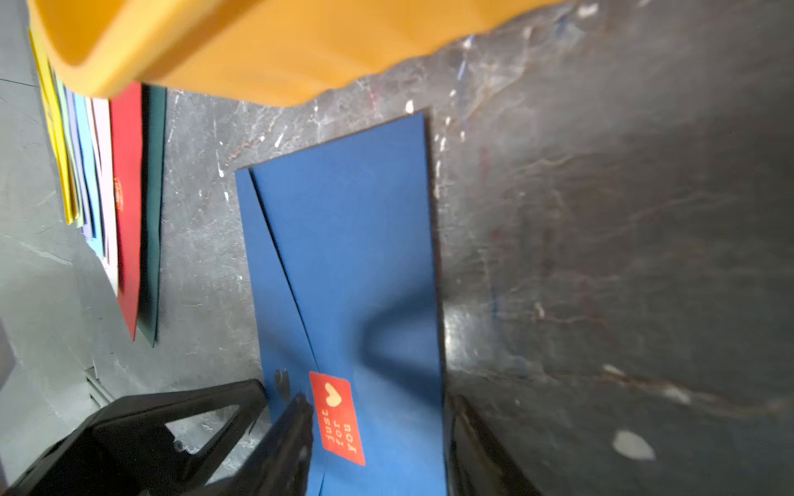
From the gripper's perspective, how far above or below its aim is the red seal in centimetres?
Down 3.6cm
Moving forward 3cm along where it's aimed, does the hand stay short of the red seal? Reply YES or NO.
NO
Does the red seal lie left or right of the jaws?
Left
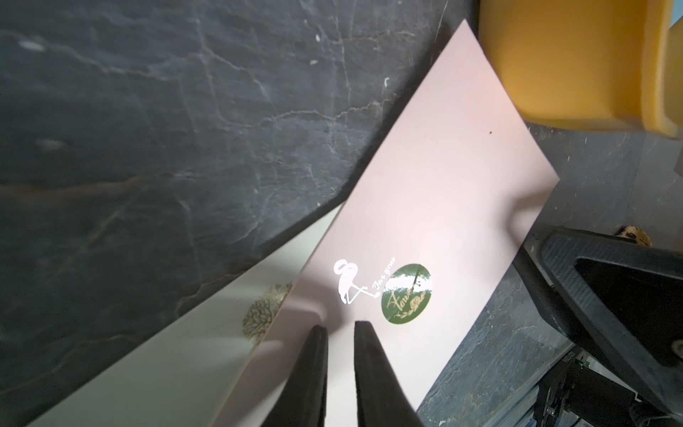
From the gripper's perspective, how far above or below its aim is the pink envelope at (436, 207) in centimetres?
Up 3.5cm
Moving forward 2cm along where it's aimed, does the hand stay short of the pink envelope at (436, 207)? Reply YES or NO.
YES
Does the pink envelope at (436, 207) lie left or right of the jaws?
Right
